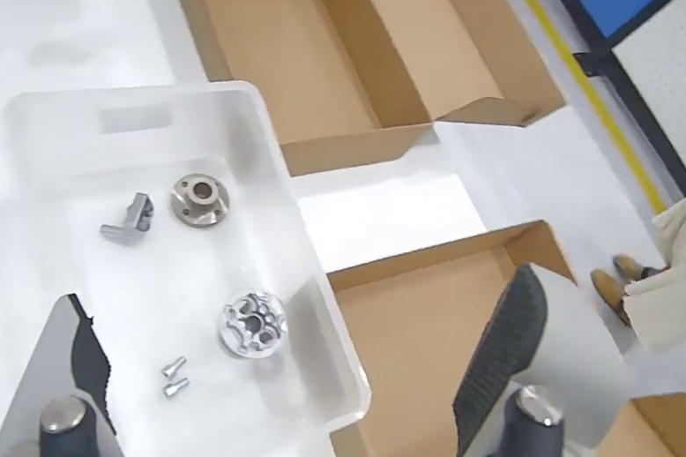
the bracket depth from viewpoint	380 millimetres
distance the disc at x=250, y=324 to the hub at x=197, y=197	133 millimetres
width across the disc	63 millimetres
